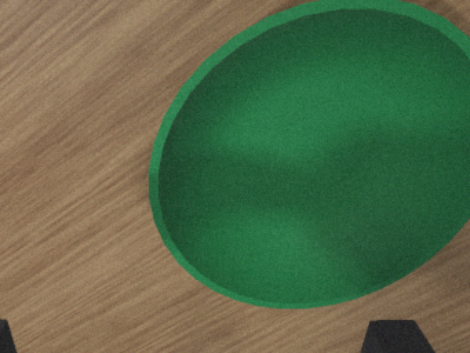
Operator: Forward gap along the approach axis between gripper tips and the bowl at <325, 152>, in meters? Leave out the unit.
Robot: 0.097
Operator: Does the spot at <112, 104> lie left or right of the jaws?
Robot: left
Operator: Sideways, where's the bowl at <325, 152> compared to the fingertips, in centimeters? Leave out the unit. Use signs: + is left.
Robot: -5.0
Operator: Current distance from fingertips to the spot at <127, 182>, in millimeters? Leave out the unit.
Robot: 102
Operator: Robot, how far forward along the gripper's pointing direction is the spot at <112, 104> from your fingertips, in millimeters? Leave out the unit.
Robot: 97
